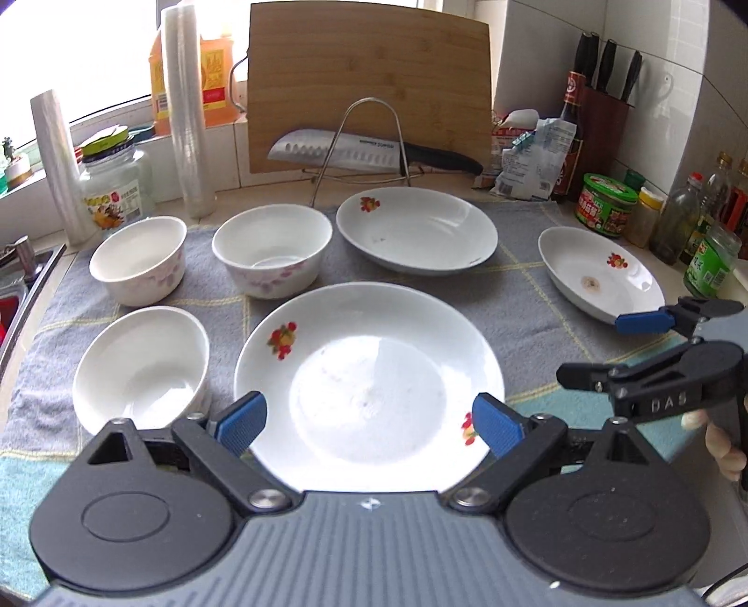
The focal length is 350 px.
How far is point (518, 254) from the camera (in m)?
0.398
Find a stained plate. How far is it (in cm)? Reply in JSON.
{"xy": [601, 276], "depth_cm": 37.9}
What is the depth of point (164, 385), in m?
0.226
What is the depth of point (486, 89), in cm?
42.5
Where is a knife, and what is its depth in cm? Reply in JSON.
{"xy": [370, 152], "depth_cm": 42.2}
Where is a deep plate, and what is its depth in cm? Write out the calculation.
Location: (416, 234)
Endpoints: (335, 220), (497, 242)
Apparent size = √((497 − 335)² + (242 − 220)²) = 163 px
Real size ≈ 17.7 cm
Depth = focal length × real size ÷ apparent size = 350 × 17.7 ÷ 163 = 38.0 cm
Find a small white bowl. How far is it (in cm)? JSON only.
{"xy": [140, 369], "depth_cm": 22.2}
